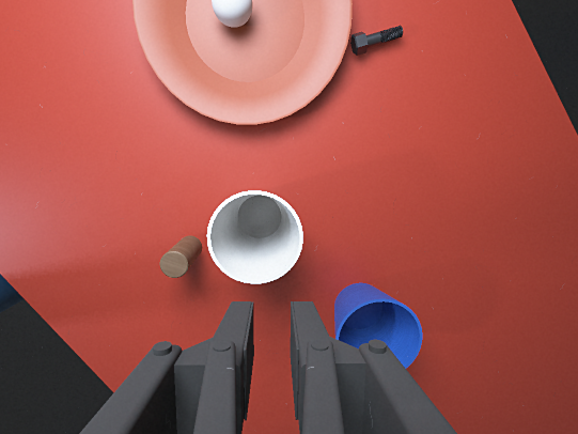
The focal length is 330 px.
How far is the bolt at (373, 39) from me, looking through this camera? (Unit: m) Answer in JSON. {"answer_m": 0.348}
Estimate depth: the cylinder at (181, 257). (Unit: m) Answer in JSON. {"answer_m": 0.320}
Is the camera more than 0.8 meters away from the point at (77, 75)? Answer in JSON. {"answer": false}
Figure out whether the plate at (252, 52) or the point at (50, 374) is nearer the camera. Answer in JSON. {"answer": "plate at (252, 52)"}
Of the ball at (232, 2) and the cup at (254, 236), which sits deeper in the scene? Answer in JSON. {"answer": "cup"}
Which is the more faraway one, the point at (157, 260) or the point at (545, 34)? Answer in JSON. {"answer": "point at (545, 34)"}
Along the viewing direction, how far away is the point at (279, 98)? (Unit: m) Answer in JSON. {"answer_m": 0.353}
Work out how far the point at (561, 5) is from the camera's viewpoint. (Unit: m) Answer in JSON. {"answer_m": 1.116}
